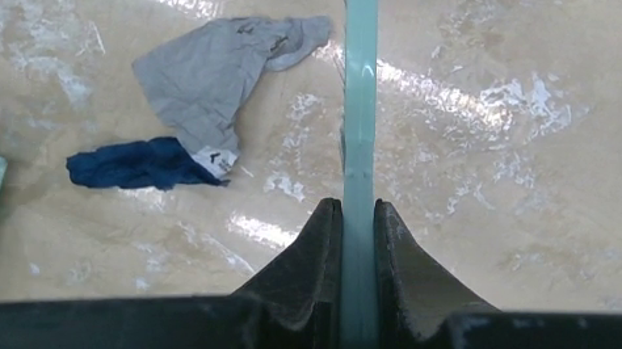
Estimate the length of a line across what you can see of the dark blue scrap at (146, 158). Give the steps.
Real size ≈ 3.1 cm
Endpoints: (145, 141), (148, 185)
Apparent size = √((148 − 145)² + (185 − 141)²) = 44 px
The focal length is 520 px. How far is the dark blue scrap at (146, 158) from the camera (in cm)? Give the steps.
Depth = focal length × real size / apparent size = 520 × 3.1 / 44 = 36.6 cm
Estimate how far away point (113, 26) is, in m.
0.355
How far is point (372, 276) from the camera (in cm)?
11.1
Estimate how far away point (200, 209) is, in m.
0.366
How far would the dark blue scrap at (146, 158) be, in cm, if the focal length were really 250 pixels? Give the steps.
Depth = focal length × real size / apparent size = 250 × 3.1 / 44 = 17.6 cm
